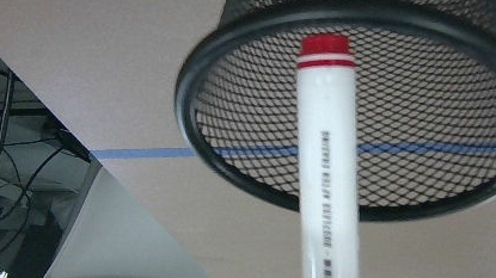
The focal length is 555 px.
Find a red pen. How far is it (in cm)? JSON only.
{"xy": [330, 236], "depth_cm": 12.6}
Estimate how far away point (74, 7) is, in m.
0.26
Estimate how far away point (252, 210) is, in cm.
41.8
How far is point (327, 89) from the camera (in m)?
0.12
